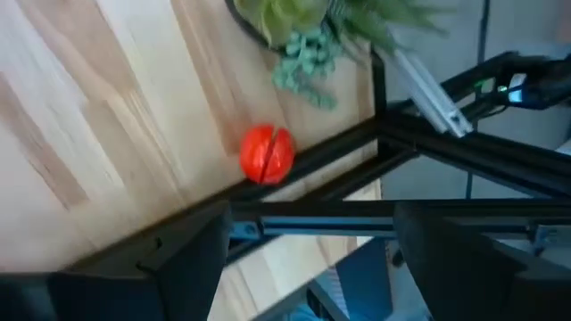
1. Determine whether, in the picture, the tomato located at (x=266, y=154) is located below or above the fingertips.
Above
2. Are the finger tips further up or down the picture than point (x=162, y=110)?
Down
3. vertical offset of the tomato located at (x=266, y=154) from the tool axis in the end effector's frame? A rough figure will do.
3 centimeters down
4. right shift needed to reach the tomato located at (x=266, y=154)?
No
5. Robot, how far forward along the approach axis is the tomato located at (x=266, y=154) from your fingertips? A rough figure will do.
17 centimeters
